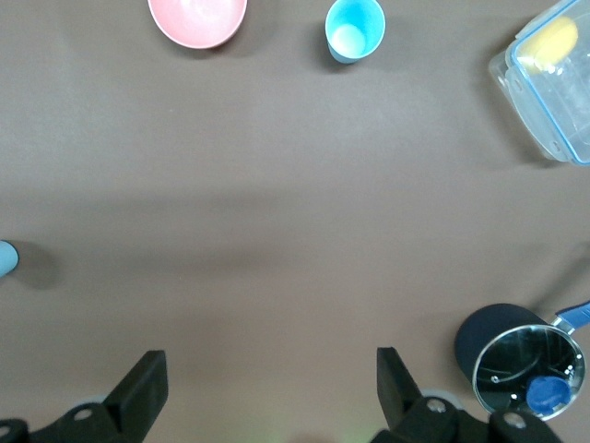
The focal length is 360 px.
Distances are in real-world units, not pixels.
- measured distance the point at [54, 81] to the point at [474, 286]: 75.8 cm.
- the point at [239, 324] depth value: 63.4 cm.
- d(the point at [210, 75], the point at [239, 324]): 41.7 cm.
